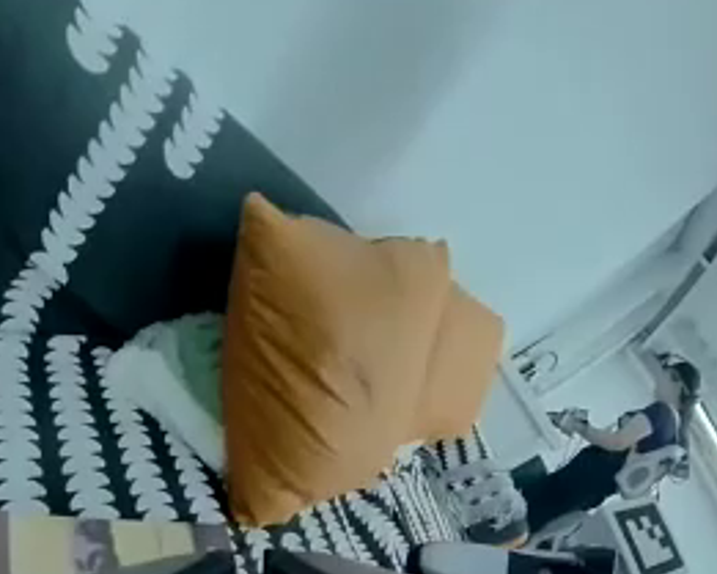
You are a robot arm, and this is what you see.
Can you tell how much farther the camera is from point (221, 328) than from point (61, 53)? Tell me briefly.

Looks like 25.7 centimeters.

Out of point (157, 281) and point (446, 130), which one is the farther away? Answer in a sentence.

Point (446, 130) lies farther out.

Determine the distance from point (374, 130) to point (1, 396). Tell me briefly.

Roughly 58.7 centimeters in a straight line.

